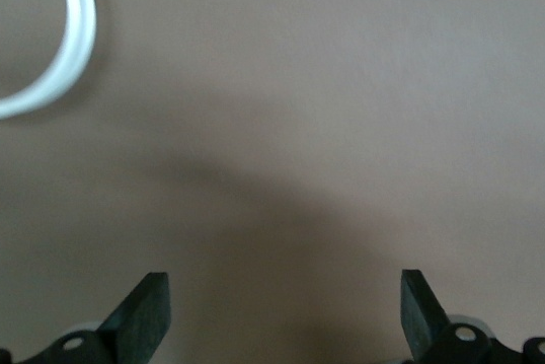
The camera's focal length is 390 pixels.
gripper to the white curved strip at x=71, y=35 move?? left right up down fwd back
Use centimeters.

left: 16.5 centimeters, up: 12.1 centimeters, forward: 13.0 centimeters

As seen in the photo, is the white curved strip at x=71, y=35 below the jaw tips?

no

